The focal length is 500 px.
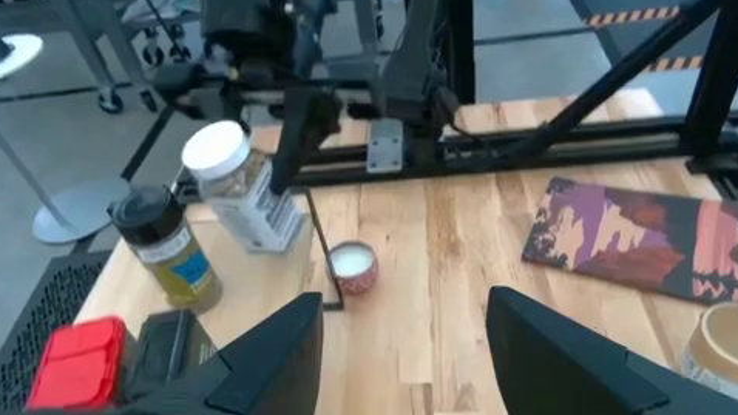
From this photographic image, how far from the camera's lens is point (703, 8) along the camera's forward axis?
566mm

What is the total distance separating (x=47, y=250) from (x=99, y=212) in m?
0.241

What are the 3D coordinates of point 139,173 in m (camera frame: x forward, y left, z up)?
(2.233, 1.028, 0.151)

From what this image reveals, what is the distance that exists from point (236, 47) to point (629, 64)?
0.482 m

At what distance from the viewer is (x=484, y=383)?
48.2 cm

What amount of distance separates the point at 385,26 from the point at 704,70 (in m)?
2.067

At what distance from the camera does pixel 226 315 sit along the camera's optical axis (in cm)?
40.2

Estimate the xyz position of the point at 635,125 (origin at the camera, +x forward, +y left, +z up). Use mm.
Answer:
(729, -386, 118)

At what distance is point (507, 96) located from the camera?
2.223 m

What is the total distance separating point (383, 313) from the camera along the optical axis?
1.845ft

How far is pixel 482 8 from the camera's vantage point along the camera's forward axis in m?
2.995

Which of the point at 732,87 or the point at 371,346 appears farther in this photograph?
the point at 732,87

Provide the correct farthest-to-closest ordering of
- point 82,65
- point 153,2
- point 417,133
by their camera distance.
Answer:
point 82,65 > point 153,2 > point 417,133

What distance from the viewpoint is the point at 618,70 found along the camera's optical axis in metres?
0.624

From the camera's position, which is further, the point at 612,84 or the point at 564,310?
the point at 612,84

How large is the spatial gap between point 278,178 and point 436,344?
26.5 cm

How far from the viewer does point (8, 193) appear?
7.506 ft

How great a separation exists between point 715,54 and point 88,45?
269.3 centimetres

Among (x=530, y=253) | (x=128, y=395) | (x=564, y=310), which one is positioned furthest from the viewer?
(x=530, y=253)

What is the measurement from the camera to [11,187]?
91.79 inches

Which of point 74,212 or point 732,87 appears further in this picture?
point 74,212

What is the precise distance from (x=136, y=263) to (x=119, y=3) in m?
2.476

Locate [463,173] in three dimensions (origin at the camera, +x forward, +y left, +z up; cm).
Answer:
(73.1, -13.8, 4.8)
